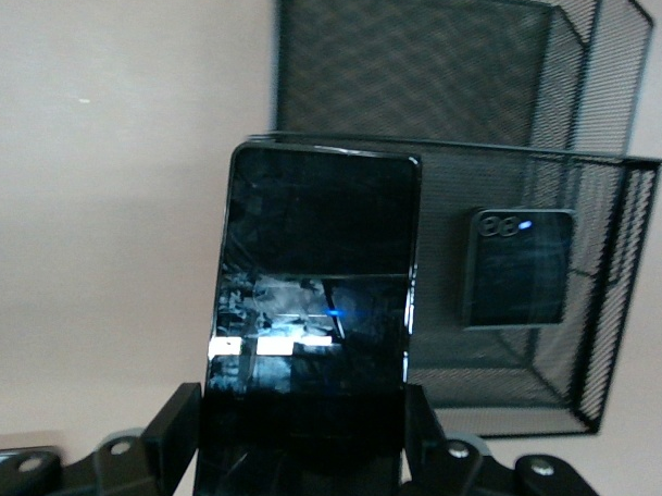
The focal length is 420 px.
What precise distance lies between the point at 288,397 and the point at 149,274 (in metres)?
0.29

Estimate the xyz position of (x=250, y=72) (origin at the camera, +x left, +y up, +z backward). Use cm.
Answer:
(7.0, 15.3, -36.5)

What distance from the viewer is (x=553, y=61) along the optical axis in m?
0.38

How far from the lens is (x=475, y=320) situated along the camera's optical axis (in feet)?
0.93

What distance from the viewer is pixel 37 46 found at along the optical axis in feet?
1.13

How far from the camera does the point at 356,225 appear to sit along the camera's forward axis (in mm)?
164

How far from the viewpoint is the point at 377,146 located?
0.830ft

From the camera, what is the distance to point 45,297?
39.0 cm

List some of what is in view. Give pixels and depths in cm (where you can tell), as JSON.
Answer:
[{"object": "long black phone", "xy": [314, 345], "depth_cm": 15.6}, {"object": "squarish black folded phone", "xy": [519, 265], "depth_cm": 27.6}, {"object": "mesh tray", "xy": [621, 312]}]

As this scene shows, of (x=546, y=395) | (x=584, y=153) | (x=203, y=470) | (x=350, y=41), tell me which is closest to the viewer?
(x=203, y=470)

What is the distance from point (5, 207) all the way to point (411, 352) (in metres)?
0.38

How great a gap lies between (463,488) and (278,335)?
8.4 cm

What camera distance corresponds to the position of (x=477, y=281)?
27.7cm

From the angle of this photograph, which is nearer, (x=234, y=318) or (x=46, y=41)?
(x=234, y=318)

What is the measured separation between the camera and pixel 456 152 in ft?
0.86

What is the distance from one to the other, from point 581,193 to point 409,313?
0.22m

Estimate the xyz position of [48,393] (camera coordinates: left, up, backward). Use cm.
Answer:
(27.9, -14.3, -41.2)

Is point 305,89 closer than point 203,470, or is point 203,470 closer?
point 203,470
